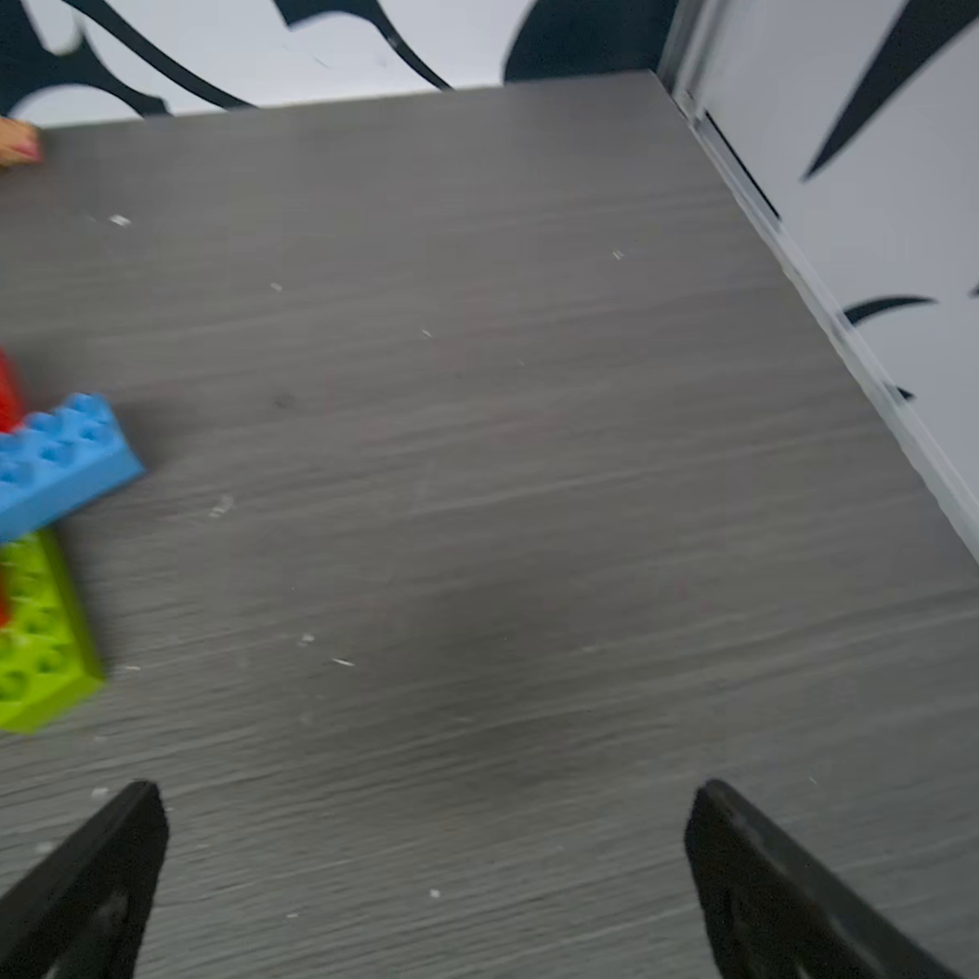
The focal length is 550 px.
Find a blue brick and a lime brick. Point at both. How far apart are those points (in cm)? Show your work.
Blue brick: at (54, 463), depth ~ 22.0 cm
Lime brick: at (37, 667), depth ~ 20.5 cm
Offset across the image ~ 7.2 cm
Depth offset = 22.0 - 20.5 = 1.5 cm
Distance = sqrt(offset across the image**2 + depth offset**2) = sqrt(7.2**2 + 1.5**2) = 7.4 cm
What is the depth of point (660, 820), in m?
0.197
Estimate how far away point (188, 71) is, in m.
0.413
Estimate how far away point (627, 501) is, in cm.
25.9
